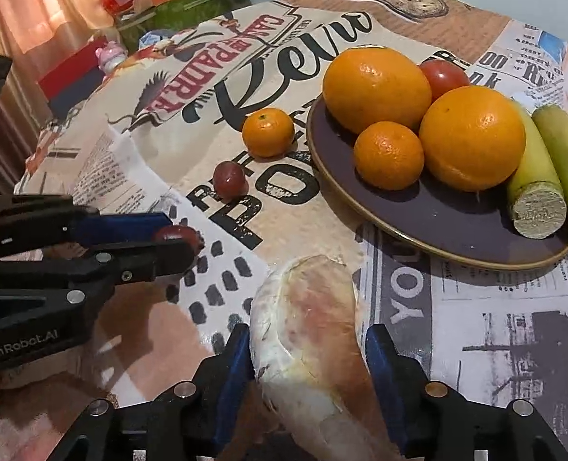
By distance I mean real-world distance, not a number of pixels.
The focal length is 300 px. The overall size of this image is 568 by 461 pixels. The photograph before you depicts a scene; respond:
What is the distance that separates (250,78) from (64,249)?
21.5cm

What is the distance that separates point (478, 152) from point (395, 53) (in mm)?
80

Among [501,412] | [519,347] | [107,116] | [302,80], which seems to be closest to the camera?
[501,412]

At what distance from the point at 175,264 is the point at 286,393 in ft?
0.28

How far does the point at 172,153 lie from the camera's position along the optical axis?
0.22 meters

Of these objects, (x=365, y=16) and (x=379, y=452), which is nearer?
(x=379, y=452)

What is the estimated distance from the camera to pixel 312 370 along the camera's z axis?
9.1cm

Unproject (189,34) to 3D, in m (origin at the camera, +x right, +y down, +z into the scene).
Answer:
(-0.127, -0.259, 0.320)

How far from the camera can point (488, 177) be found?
122 millimetres

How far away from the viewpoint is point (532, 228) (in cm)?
12.1

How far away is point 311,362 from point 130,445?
6.4 centimetres

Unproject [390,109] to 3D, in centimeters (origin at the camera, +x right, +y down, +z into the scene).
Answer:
(5.6, -6.7, 14.8)

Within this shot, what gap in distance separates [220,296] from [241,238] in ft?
0.11

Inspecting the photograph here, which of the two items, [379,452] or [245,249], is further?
[245,249]

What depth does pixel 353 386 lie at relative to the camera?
0.299ft

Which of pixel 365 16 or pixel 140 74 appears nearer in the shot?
pixel 140 74

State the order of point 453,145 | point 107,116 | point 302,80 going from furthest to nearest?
point 107,116
point 302,80
point 453,145

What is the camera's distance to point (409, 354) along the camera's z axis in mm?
108

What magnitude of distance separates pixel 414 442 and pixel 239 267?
110 millimetres

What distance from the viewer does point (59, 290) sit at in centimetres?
8.2

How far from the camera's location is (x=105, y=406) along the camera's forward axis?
62 millimetres

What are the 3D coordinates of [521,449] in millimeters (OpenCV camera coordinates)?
(54, 49, 38)

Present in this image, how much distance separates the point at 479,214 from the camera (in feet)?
0.47
